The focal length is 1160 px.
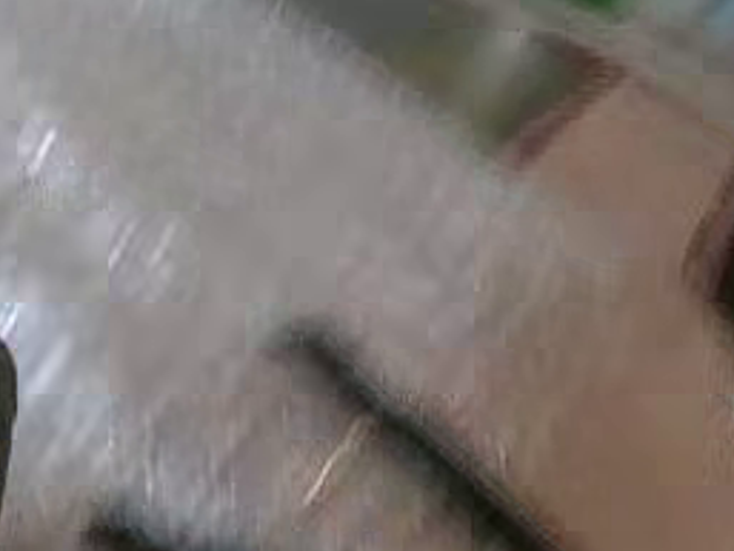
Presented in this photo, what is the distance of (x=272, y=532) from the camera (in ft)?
0.569

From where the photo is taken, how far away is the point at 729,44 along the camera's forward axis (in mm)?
609

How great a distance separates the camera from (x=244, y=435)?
185 mm

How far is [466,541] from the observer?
19.1 cm

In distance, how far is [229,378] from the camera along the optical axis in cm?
19.3

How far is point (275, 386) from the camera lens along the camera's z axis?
7.73 inches

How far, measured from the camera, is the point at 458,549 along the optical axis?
18.9 centimetres

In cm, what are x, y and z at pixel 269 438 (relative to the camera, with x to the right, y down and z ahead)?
(-1.6, 2.7, 18.7)

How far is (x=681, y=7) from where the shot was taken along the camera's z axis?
616 mm

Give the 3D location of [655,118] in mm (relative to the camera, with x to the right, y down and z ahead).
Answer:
(149, -81, 611)

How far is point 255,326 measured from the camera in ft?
0.678
